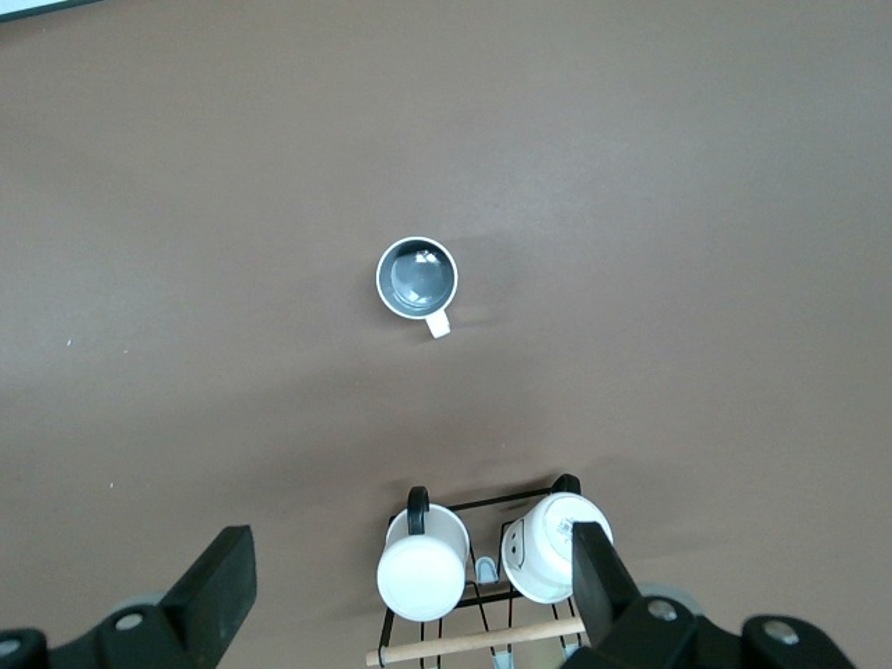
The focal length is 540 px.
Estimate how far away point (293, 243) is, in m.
0.629
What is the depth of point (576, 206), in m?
0.617
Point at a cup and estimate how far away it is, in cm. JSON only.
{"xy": [423, 560], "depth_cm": 51.2}
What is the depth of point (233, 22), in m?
0.595
